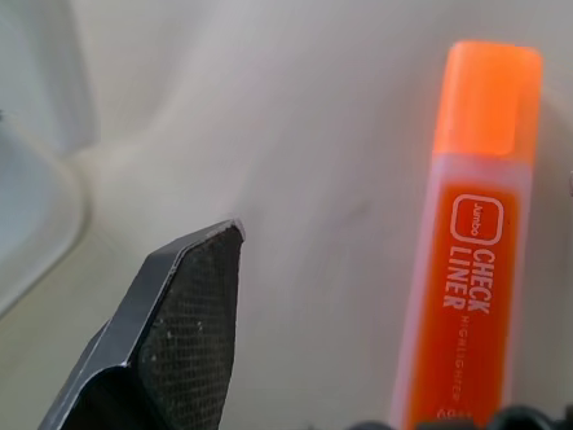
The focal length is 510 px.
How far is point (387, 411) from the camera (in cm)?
11.4
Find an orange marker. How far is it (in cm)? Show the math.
Position in the image: (454, 367)
Opposite edges: (421, 233), (523, 249)
Apparent span = sqrt((523 - 421)^2 + (249 - 233)^2) = 103 px
Real span: about 2.2 cm
Depth = focal length * real span / apparent span = 510 * 2.2 / 103 = 10.9 cm
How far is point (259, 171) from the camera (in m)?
0.138
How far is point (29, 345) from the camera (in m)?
0.119
